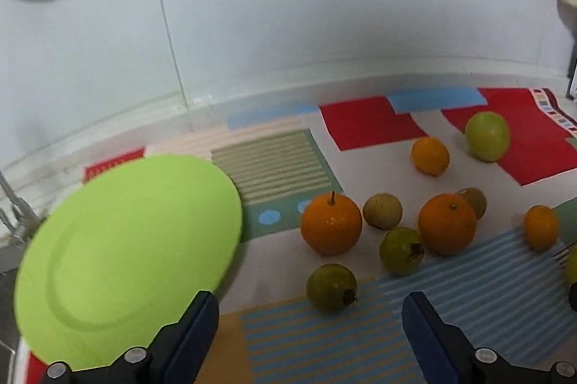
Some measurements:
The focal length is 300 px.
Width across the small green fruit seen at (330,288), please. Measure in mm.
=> 28 millimeters, roughly.
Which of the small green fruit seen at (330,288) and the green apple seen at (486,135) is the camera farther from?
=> It's the green apple.
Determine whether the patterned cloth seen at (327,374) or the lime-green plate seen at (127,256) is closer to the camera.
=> The patterned cloth is closest.
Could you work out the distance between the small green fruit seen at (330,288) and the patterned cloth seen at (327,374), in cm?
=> That's roughly 4.7 centimeters.
